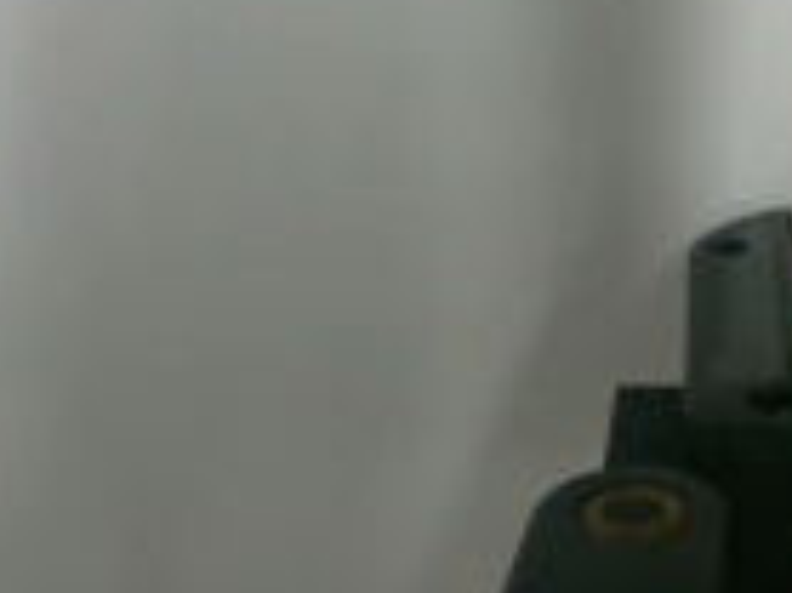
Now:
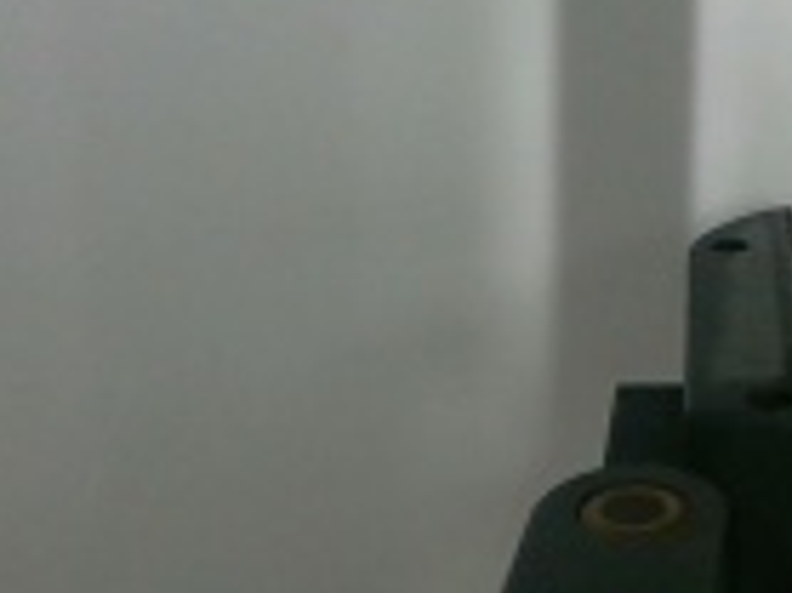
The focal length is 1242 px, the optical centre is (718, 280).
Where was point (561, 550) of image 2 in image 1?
on the gripper
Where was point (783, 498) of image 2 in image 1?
on the gripper
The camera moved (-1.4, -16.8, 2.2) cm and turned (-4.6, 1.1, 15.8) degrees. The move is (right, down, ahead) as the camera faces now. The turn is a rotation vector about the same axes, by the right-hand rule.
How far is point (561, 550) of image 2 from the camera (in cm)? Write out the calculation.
Same point in image 1: it moves with the camera, so can't triangulate
Depth by eye ≈ 7.2 cm
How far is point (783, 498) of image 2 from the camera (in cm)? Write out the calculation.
Same point in image 1: it moves with the camera, so can't triangulate
Depth by eye ≈ 8.1 cm
